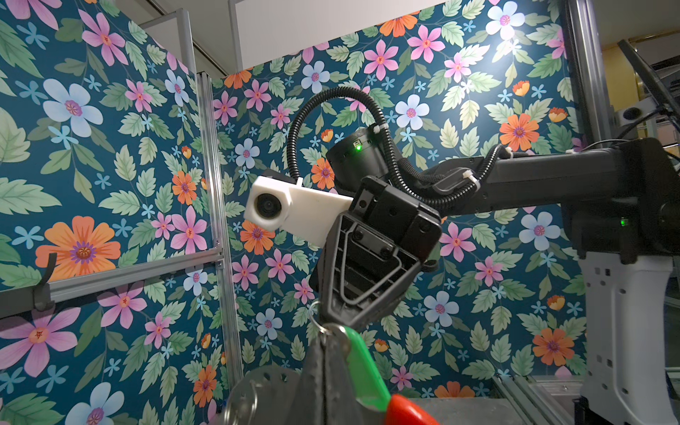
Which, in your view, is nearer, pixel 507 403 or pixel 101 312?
pixel 101 312

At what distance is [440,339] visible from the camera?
64.3 centimetres

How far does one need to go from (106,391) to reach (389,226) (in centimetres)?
58.2

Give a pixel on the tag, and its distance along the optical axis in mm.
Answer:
(362,363), 77 mm

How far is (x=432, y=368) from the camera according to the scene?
0.65 metres

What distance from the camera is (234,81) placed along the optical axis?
2.538 feet

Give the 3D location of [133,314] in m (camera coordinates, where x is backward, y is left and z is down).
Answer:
(-0.490, 0.396, 0.191)

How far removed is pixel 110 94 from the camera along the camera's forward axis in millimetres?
496

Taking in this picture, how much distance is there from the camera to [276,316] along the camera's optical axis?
73.5 centimetres

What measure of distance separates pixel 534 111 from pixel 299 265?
0.73 metres

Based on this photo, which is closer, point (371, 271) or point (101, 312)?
point (371, 271)

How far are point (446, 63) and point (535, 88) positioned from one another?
0.730ft

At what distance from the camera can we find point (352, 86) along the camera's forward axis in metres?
0.69

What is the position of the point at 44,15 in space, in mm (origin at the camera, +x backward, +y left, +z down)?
(-403, 478, -320)

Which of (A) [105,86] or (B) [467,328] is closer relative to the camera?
(A) [105,86]

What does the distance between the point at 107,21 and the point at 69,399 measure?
679 mm

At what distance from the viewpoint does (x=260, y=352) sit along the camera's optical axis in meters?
0.74

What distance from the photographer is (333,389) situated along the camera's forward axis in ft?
0.22
